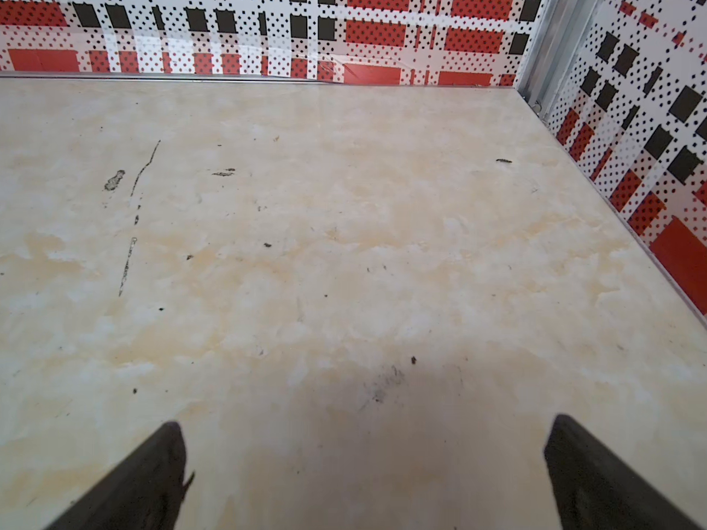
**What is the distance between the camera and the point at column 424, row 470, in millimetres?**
about 168 millimetres

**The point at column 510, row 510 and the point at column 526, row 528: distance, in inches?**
about 0.3 inches

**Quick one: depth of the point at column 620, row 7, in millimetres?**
about 329 millimetres

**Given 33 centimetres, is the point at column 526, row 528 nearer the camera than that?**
yes

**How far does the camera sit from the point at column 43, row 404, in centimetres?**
about 17.5 centimetres

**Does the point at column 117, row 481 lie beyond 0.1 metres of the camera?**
no

